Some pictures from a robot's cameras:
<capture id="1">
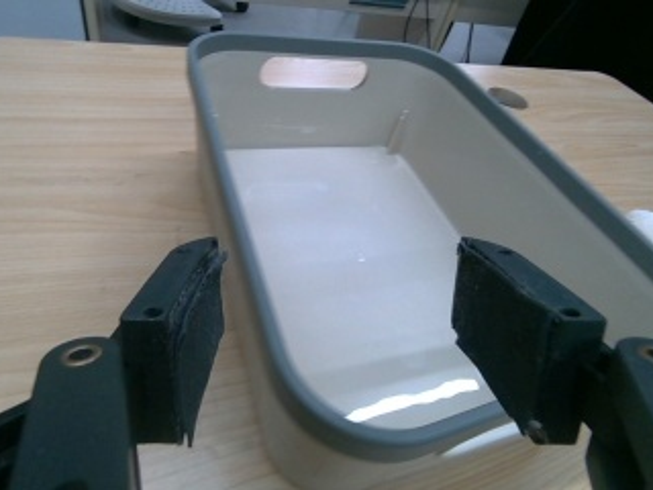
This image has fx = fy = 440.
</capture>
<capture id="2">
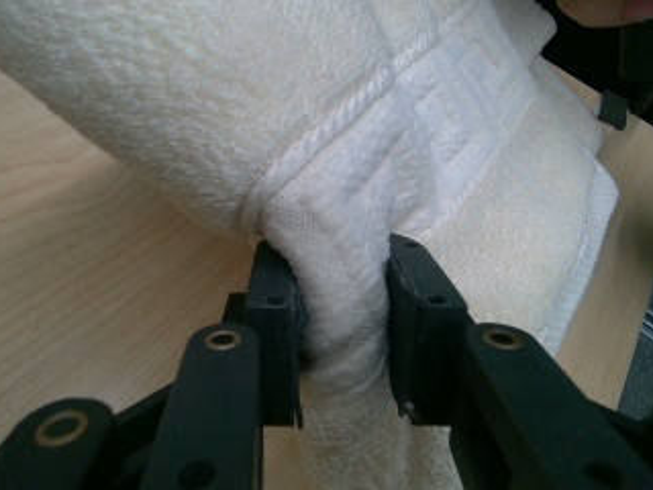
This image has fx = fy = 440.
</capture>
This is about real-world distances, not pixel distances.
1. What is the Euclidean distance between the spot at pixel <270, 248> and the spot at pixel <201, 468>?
2.0 inches
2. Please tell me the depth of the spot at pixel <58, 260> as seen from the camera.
6.5 inches
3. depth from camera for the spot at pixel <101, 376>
5.8 inches
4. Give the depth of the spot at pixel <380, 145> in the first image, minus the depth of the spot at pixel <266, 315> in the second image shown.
12.5 inches
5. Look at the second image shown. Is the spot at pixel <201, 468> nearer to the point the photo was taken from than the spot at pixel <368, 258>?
Yes
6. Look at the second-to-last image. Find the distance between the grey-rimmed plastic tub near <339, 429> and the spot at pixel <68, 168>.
10.6 inches
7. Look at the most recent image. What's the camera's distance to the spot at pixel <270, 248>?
3.6 inches
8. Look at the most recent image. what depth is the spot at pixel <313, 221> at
3.2 inches
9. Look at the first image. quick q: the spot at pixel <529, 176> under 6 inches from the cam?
No
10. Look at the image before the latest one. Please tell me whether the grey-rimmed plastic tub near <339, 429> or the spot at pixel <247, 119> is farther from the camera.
The spot at pixel <247, 119>
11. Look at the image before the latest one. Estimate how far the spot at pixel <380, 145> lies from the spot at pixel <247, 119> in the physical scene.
4.8 inches
